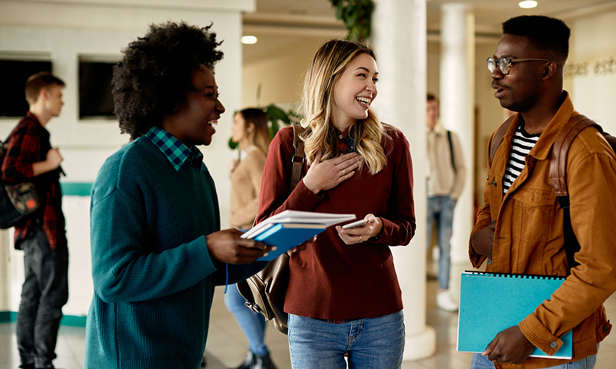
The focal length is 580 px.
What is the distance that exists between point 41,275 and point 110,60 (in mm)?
4268

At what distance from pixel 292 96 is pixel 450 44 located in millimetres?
4668

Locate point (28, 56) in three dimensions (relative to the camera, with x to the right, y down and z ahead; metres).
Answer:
(-3.49, -1.60, 7.19)

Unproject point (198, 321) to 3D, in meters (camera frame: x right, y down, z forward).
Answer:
(-0.28, 0.36, 1.49)

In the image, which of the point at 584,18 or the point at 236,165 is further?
the point at 584,18

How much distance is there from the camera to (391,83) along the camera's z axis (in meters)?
3.99

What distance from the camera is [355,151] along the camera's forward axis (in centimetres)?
199

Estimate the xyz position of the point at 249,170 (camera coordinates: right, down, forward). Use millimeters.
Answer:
(-418, -103, 4086)

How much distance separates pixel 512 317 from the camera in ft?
5.04

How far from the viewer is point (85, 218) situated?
523 centimetres

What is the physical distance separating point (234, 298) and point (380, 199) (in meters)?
2.14

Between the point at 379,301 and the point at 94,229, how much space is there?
962 mm

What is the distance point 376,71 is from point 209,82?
2.43 feet

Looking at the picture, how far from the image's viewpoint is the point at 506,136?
5.85ft

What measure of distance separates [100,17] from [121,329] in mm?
6802

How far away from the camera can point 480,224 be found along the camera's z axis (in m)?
1.88

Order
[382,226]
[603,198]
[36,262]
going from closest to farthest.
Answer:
[603,198], [382,226], [36,262]

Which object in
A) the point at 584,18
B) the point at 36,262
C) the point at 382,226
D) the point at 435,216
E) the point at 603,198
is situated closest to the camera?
the point at 603,198

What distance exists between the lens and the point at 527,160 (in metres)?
1.60

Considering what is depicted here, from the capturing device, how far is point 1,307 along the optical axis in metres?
5.31

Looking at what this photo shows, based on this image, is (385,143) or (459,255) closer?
(385,143)

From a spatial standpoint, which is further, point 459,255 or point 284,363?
point 459,255

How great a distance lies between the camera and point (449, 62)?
8.53 metres
